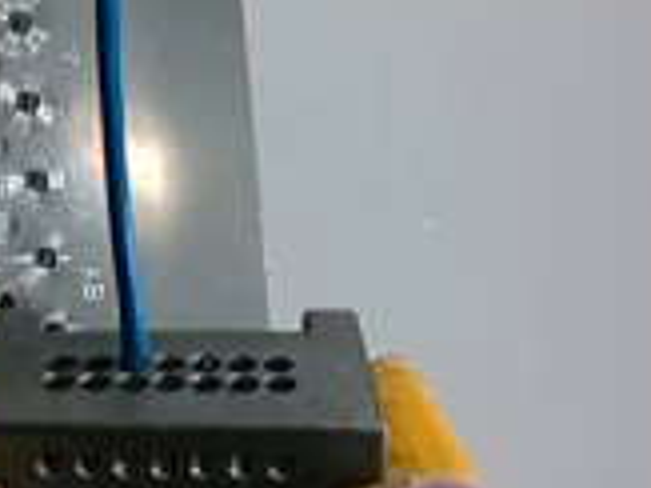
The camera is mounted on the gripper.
the spot at [41, 34] camera distance: 0.295 m
camera range to the spot at [449, 170]: 1.141 m
the spot at [149, 102] depth (from camera): 0.310 m
